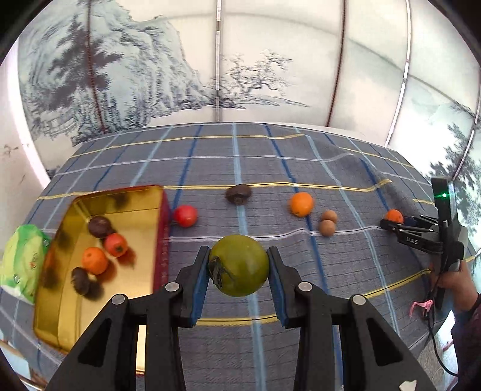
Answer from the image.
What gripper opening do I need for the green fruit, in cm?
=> Roughly 3.3cm
